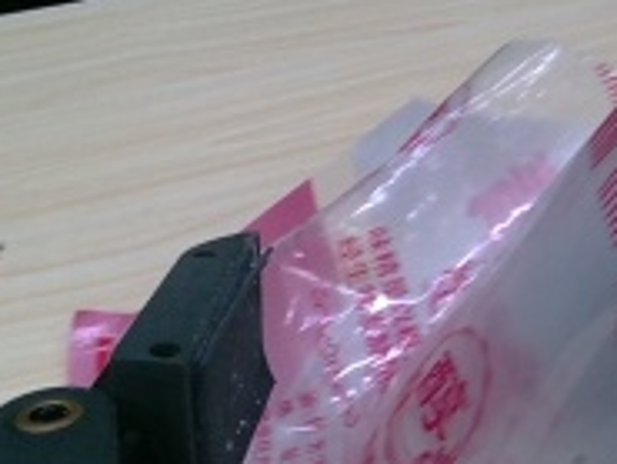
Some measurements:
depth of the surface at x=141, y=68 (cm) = 38
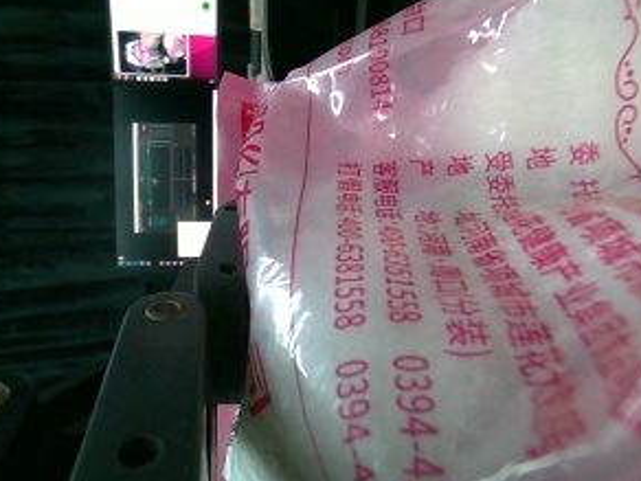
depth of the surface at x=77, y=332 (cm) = 220
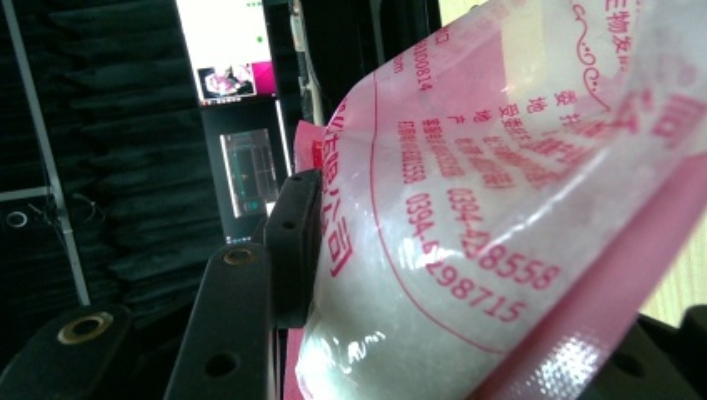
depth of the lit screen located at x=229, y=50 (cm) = 177
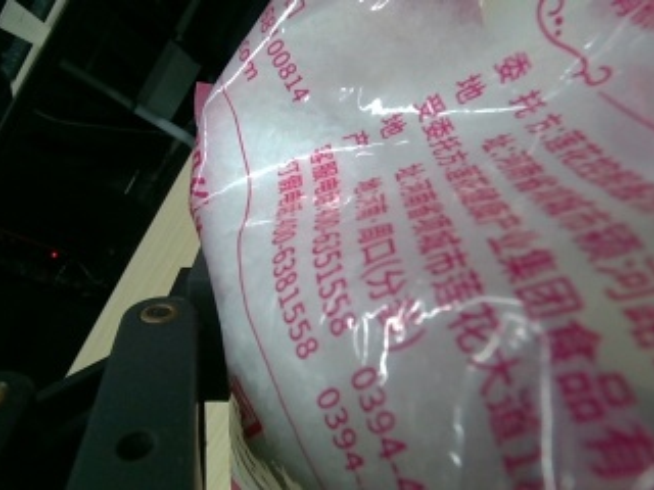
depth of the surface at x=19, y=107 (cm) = 101
